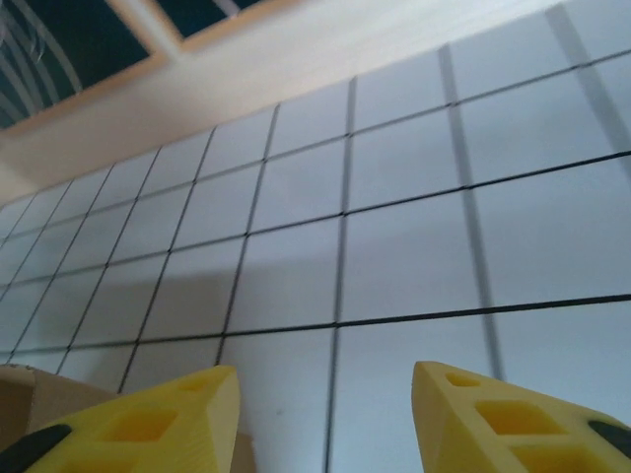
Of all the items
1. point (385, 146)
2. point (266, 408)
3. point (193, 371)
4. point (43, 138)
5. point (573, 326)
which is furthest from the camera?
point (43, 138)

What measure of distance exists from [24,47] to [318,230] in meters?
0.427

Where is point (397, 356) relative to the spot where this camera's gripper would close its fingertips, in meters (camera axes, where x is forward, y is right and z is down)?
(0.152, 0.050, 0.038)

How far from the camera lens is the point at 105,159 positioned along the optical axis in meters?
0.596

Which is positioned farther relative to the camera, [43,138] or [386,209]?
[43,138]

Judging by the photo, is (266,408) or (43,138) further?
(43,138)

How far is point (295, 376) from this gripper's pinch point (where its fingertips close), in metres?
0.185

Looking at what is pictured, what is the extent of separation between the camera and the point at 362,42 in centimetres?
40.9

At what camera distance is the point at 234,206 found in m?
0.407

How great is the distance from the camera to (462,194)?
0.950 ft

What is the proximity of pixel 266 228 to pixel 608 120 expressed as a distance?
27.8 centimetres

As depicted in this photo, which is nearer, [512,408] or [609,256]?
[512,408]

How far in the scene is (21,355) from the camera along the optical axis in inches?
16.89

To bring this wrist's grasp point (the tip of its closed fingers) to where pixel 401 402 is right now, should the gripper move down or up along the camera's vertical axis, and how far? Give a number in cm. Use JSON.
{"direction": "down", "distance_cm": 6.1}

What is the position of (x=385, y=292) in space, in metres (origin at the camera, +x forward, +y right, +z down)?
(0.273, 0.049, 0.036)

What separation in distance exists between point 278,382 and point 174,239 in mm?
221

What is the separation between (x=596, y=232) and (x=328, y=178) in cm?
21.3

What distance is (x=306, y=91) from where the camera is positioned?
463 millimetres

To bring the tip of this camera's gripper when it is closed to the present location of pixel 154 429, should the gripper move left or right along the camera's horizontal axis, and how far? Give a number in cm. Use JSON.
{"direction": "left", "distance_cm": 3.1}

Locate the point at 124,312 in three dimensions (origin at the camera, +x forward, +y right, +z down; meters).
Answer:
(0.390, -0.192, 0.073)

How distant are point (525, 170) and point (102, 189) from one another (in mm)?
552

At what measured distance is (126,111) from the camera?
0.516m

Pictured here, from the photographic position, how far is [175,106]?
0.501 m

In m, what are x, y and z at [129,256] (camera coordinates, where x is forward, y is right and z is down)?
(0.440, -0.211, 0.018)

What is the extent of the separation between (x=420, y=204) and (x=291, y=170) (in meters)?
0.148

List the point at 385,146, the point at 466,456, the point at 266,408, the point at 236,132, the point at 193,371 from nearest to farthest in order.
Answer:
the point at 466,456, the point at 266,408, the point at 193,371, the point at 385,146, the point at 236,132

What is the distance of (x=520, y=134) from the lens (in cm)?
29.7
